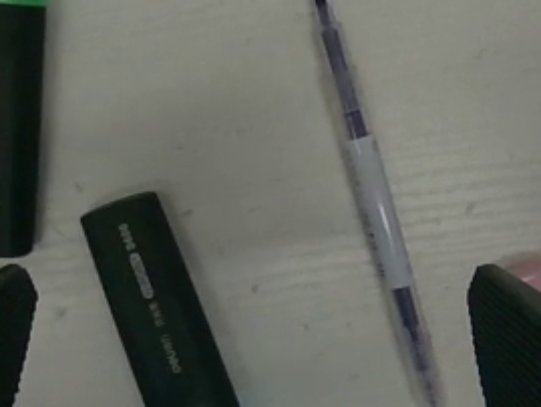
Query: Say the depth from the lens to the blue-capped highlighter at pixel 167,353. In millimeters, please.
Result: ~233 mm
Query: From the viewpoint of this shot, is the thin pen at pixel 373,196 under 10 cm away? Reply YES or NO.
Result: NO
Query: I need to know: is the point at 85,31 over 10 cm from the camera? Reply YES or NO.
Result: YES
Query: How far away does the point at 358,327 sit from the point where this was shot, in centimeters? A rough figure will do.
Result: ~25 cm
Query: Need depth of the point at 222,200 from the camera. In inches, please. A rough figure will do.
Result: ~9 in
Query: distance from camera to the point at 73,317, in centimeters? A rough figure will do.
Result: ~25 cm
